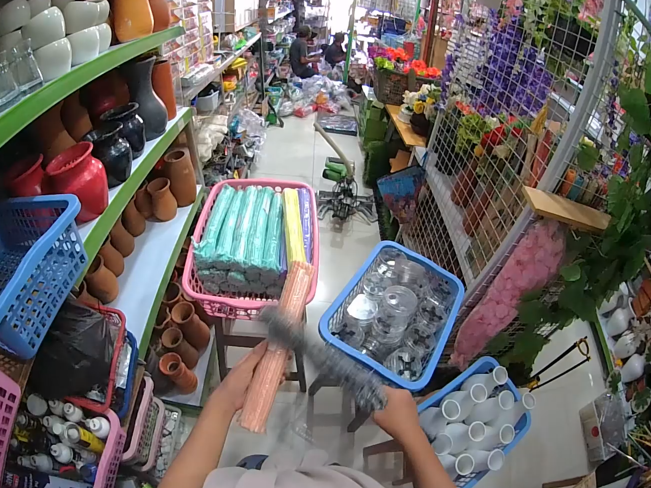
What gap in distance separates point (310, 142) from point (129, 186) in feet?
8.221

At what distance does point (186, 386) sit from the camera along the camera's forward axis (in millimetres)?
1075

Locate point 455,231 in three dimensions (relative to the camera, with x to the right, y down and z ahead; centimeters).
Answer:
(55.8, -5.8, 122.8)

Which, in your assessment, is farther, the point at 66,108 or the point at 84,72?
the point at 66,108

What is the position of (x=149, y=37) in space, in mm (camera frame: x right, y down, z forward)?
(-444, -568, 582)

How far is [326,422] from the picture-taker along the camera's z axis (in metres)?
1.257

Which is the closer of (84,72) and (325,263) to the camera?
(84,72)

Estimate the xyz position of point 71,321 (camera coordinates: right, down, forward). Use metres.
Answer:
(-0.563, 0.172, 0.496)

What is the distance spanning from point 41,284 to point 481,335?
46.10 inches

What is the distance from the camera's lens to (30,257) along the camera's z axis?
28.4 cm

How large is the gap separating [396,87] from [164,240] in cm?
189.6

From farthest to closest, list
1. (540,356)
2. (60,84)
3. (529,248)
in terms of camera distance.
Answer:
1. (540,356)
2. (529,248)
3. (60,84)

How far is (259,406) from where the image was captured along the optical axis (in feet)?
1.362

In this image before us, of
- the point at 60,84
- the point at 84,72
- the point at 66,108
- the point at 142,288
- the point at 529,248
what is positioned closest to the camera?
the point at 60,84

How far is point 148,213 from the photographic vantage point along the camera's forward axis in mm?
1101

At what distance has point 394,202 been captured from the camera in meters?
1.666

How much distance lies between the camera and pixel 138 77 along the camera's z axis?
0.712 meters

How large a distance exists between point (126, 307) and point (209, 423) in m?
0.646

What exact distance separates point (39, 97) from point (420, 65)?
255.5cm

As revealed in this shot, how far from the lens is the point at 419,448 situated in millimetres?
403

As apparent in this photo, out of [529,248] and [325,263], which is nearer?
[529,248]

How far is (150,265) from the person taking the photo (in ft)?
3.216

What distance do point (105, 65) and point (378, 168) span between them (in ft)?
6.940
